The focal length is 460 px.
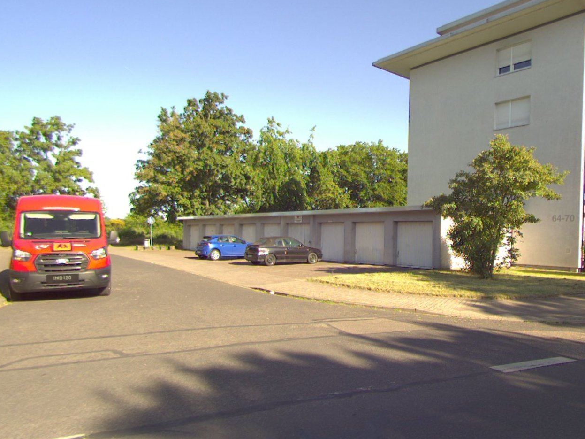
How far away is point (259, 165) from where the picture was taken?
143ft

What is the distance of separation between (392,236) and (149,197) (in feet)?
106

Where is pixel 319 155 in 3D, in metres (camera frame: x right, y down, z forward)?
(2.78, -6.15, 46.89)

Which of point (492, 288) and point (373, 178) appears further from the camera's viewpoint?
point (373, 178)

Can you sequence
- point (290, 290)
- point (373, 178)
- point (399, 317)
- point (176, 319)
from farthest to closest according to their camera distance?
1. point (373, 178)
2. point (290, 290)
3. point (399, 317)
4. point (176, 319)

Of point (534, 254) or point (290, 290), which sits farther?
point (534, 254)

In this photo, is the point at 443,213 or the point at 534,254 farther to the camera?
the point at 534,254

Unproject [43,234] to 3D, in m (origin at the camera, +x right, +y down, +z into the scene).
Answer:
(-5.56, 0.34, 11.16)

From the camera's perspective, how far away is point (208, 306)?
30.1 ft

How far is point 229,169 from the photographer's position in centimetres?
4202

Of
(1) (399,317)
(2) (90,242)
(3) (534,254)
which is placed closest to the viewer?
(1) (399,317)

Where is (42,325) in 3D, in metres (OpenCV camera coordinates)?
(-3.86, 1.59, 7.63)

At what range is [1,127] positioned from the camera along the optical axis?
41.1 meters

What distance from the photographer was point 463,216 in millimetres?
14300

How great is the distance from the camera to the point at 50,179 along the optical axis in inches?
1525

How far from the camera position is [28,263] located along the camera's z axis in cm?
1044

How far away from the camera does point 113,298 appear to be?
34.5 ft

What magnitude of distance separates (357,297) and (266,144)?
32733mm

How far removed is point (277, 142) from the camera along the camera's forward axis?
45.3 m

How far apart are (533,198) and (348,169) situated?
44.7 metres

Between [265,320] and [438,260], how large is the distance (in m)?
13.4

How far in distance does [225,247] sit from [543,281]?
61.2 ft

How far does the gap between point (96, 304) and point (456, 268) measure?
12986 mm
